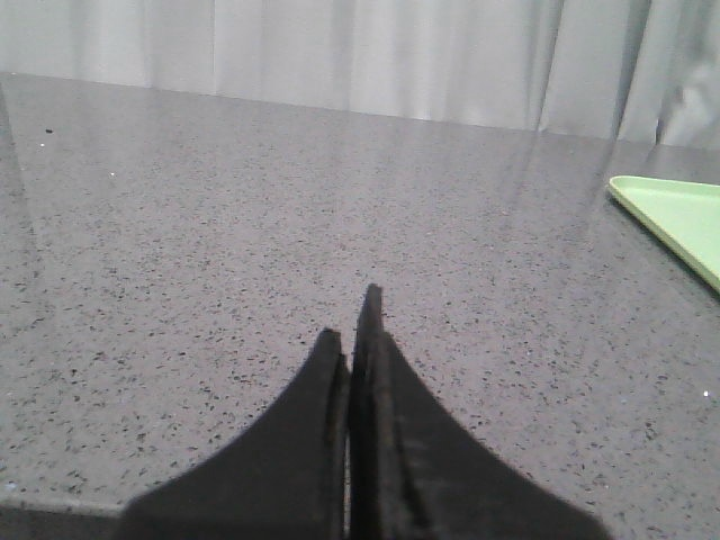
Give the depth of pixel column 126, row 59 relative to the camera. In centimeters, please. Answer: 72.7 cm
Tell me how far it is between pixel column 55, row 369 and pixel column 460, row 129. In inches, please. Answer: 23.3 in
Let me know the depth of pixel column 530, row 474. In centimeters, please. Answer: 20.2 cm
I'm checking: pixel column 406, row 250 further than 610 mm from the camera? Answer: no
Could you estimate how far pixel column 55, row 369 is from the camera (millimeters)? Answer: 227 mm
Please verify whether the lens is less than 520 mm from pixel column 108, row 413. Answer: yes
